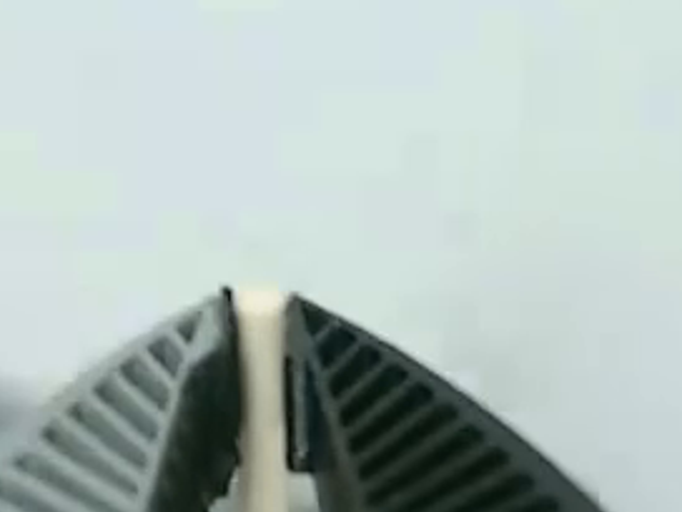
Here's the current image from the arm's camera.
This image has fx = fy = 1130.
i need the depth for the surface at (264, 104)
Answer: It's 0.486 meters away.
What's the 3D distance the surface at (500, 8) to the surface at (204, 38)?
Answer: Looks like 0.125 meters.
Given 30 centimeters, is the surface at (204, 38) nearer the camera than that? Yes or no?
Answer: no
